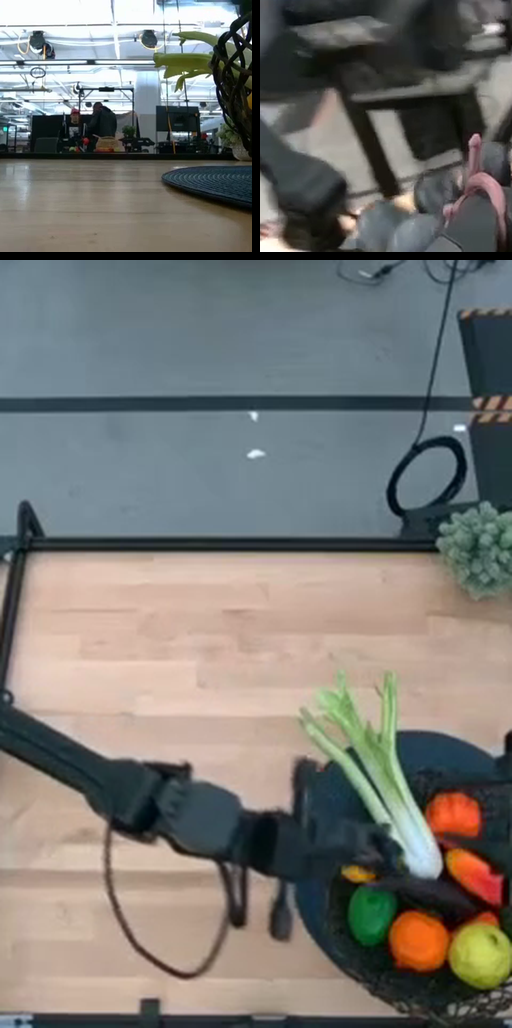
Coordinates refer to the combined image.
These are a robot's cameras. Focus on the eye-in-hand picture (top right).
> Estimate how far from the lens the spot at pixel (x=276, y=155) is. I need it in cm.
approximately 48.3 cm
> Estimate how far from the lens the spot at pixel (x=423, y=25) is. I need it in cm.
approximately 21.7 cm
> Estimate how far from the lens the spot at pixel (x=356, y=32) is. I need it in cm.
approximately 23.3 cm
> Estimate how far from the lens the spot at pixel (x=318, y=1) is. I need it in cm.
approximately 24.0 cm
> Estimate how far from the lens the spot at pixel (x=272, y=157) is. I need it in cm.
approximately 47.9 cm
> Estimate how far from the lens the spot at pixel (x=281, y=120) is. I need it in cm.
approximately 450.2 cm
